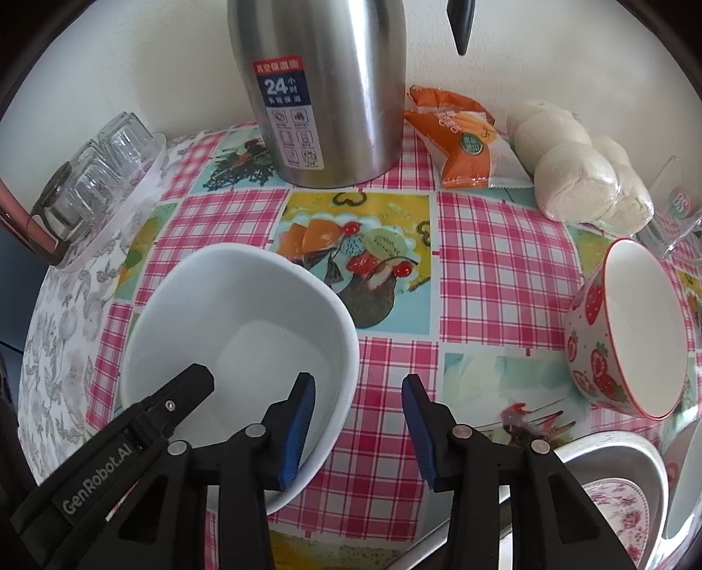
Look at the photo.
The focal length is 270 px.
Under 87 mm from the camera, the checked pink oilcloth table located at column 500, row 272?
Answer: No.
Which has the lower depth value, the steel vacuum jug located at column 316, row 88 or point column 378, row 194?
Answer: The steel vacuum jug located at column 316, row 88.
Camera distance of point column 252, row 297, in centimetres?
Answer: ~14.1 cm.
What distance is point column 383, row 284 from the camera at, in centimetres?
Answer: ~17.0 cm.
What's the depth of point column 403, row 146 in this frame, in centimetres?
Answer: ~22.8 cm.
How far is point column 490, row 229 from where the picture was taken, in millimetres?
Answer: ~179 mm.
